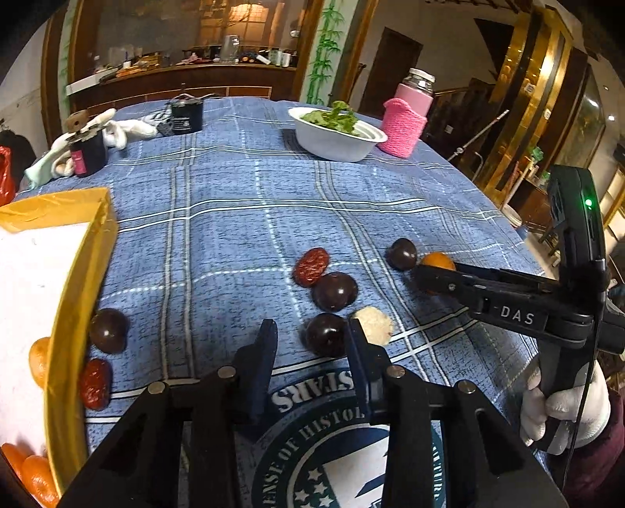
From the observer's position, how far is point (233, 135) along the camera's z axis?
316 millimetres

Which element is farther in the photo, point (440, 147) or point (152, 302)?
point (440, 147)

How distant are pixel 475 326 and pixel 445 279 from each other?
0.073 meters

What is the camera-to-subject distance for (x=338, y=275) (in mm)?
156

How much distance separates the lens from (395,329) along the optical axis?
159 mm

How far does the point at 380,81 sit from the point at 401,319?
15.909ft

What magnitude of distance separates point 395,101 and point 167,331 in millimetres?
463

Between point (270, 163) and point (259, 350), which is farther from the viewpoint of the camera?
point (270, 163)

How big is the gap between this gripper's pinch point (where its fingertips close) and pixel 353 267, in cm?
7.7

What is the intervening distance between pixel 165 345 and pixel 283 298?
0.270 ft

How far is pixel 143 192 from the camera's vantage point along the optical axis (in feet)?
0.620

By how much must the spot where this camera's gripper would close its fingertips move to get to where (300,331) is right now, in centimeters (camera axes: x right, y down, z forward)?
(-0.6, 0.8, 1.5)

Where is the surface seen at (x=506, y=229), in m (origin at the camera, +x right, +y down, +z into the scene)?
(0.358, -0.061, 0.332)

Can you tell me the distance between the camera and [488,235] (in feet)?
0.932

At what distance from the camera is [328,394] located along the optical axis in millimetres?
121

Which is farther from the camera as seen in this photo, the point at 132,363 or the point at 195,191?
the point at 195,191

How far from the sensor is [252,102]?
439 mm

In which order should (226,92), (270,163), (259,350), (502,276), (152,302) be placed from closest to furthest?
(259,350), (152,302), (502,276), (270,163), (226,92)

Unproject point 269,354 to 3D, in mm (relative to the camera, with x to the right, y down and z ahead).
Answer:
(-17, 37, 91)

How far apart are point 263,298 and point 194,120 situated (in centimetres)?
32.9

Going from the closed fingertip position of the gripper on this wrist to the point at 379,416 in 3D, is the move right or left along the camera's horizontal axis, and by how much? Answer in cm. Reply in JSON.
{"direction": "right", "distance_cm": 2.1}

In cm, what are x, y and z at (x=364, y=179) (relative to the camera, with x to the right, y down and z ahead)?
(6.7, -10.4, 28.4)

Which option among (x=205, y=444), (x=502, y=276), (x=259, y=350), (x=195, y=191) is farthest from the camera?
(x=195, y=191)

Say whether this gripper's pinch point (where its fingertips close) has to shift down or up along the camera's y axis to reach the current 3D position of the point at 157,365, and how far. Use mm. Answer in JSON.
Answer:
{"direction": "down", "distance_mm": 23}

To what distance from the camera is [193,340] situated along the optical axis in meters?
0.122

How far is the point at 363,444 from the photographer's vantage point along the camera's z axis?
0.103 m

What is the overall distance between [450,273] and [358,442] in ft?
0.415
